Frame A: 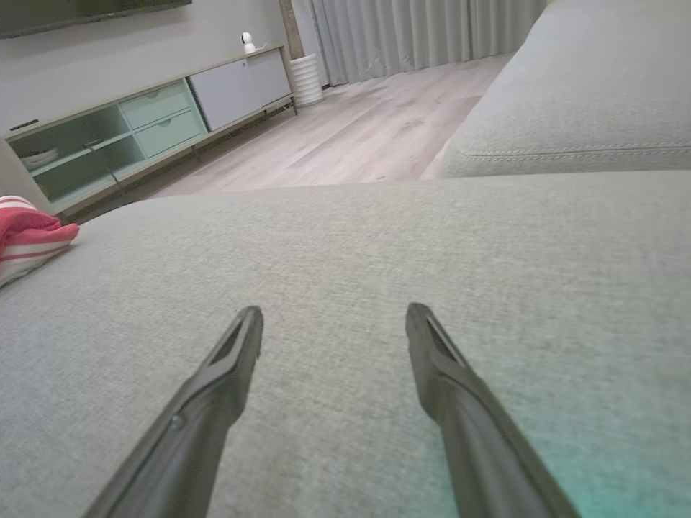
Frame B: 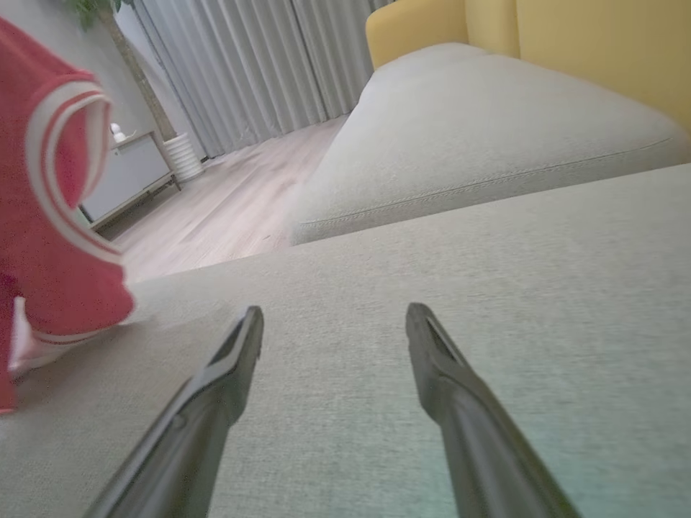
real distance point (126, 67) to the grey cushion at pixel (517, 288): 3773mm
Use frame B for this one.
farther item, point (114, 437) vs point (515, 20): Point (515, 20)
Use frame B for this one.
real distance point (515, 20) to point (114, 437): 1601mm
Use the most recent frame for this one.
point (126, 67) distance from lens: 2992mm
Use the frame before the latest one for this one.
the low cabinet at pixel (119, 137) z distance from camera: 1782mm
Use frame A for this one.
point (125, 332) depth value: 172mm
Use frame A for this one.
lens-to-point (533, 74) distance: 540mm
